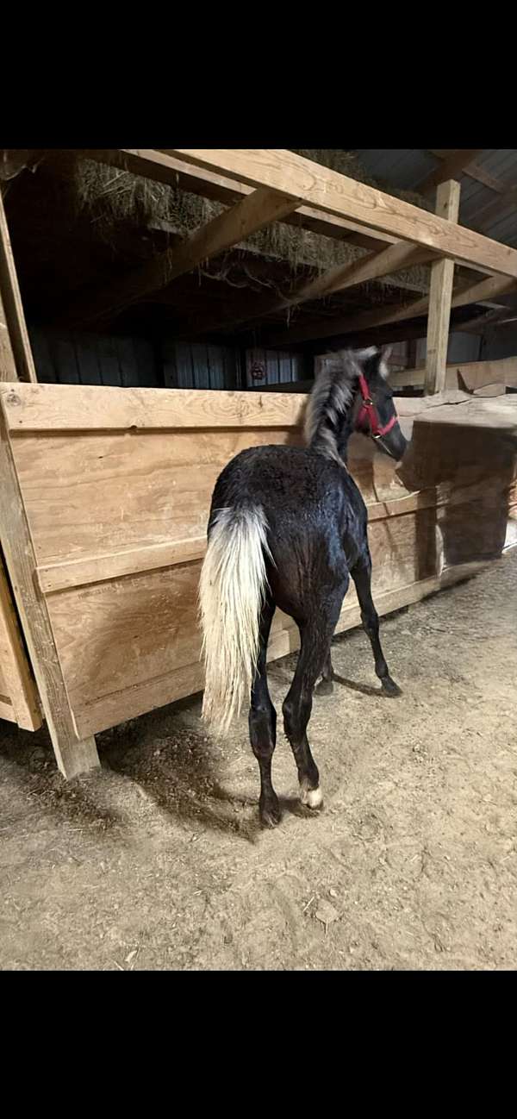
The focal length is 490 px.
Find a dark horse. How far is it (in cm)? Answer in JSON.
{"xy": [293, 562], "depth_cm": 126.6}
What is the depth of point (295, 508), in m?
1.266
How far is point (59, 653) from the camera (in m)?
1.449
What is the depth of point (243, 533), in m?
1.174
